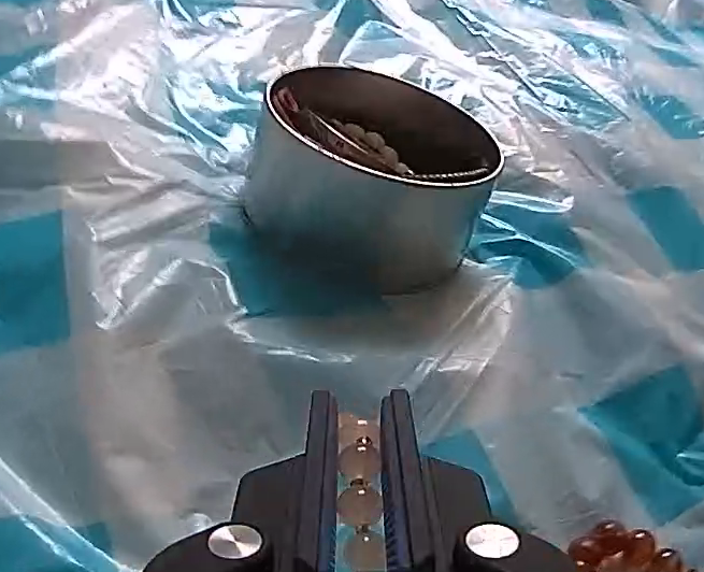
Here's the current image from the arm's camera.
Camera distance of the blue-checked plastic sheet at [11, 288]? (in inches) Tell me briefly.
Close to 7.4 in.
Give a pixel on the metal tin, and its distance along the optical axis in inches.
[371, 208], 9.0 in
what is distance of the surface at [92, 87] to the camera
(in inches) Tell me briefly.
Close to 10.5 in.
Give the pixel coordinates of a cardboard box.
This photo doesn't show any cardboard box.
